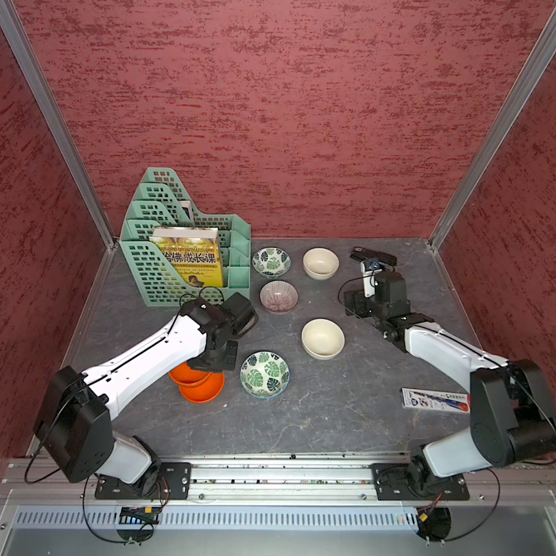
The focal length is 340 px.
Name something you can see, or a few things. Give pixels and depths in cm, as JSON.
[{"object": "yellow book", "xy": [195, 253], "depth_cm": 89.4}]
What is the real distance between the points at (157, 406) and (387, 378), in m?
0.606
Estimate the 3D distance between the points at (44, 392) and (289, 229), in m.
0.949
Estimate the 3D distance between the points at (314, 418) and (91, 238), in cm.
89.8
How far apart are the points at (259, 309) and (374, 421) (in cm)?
43.2
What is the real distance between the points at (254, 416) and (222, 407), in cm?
8.5
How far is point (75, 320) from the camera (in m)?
1.058
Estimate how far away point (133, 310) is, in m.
1.044
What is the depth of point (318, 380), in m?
0.910
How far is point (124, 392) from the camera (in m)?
0.449
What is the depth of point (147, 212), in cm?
97.4
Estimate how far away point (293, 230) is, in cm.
125.5
